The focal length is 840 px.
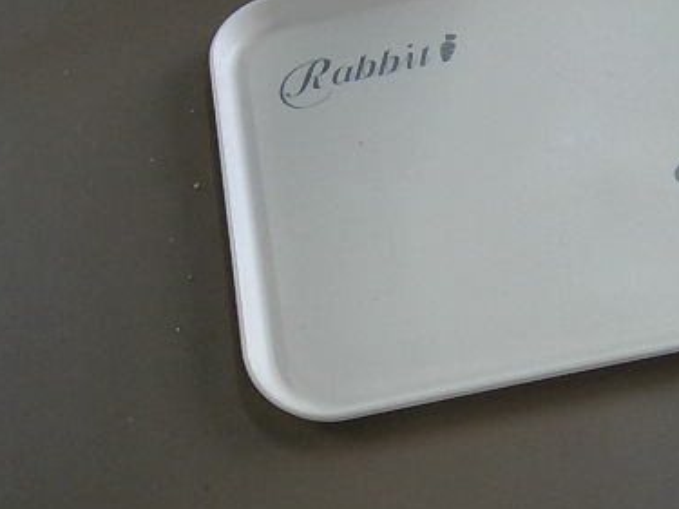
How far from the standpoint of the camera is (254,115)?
1.309 feet

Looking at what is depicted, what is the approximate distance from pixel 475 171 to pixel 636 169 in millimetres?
68

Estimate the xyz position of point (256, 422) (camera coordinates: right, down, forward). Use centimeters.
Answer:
(-3.3, 6.6, 32.4)

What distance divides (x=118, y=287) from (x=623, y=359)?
21.1cm

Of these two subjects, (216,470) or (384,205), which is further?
(384,205)

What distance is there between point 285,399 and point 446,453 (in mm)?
65

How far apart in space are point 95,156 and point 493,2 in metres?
0.204

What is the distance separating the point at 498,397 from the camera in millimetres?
315

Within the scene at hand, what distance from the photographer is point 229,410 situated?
1.078 feet

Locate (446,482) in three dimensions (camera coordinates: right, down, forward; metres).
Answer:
(0.039, 0.084, 0.302)

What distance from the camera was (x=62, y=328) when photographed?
0.359 m

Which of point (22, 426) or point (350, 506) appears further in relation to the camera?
point (22, 426)

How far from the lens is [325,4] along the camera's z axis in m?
0.422

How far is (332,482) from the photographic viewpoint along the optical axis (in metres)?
0.308

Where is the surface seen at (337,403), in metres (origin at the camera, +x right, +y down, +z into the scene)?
(-0.001, 0.058, 0.322)

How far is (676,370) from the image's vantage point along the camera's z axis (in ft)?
1.017

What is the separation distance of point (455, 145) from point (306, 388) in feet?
0.423

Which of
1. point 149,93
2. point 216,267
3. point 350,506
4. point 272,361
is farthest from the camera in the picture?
point 149,93

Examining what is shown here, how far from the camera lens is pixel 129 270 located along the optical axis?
368 mm

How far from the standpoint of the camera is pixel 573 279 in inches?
13.14

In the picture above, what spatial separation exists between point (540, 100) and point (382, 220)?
0.092 meters

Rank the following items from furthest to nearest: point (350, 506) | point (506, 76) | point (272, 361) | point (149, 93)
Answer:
point (149, 93)
point (506, 76)
point (272, 361)
point (350, 506)

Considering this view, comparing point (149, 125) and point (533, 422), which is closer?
point (533, 422)
